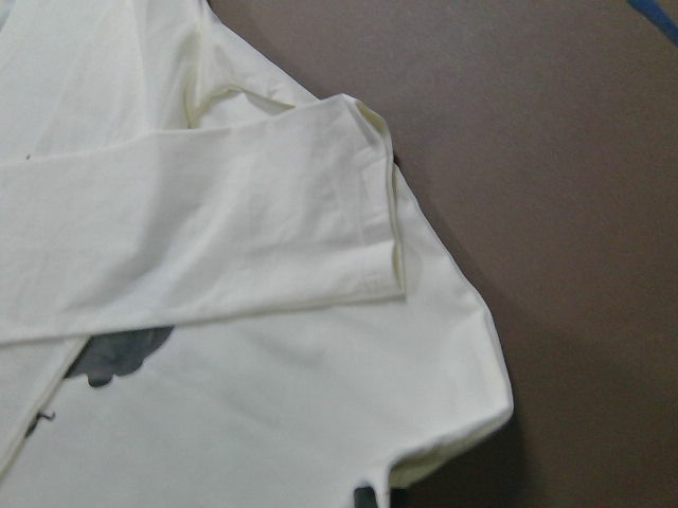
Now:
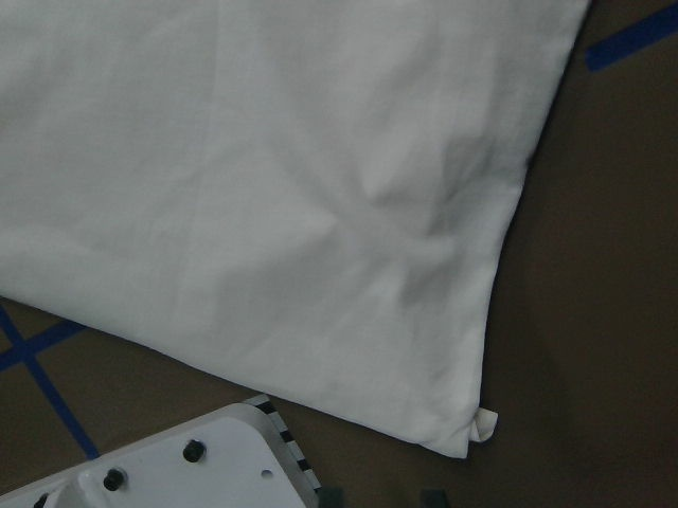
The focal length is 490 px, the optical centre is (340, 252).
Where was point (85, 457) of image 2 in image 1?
out of view
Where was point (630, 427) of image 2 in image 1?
out of view
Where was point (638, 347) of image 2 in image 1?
out of view
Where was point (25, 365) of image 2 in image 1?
out of view
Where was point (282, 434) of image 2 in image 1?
out of view
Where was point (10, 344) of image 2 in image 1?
out of view
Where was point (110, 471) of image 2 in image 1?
out of view
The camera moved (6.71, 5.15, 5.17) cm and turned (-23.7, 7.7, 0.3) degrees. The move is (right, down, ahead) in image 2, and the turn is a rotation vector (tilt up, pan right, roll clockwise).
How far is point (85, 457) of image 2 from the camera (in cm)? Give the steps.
In image 1: out of view, so can't triangulate
Depth by eye ≈ 29.8 cm
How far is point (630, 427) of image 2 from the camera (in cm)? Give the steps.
In image 1: out of view, so can't triangulate
Depth by eye ≈ 22.4 cm
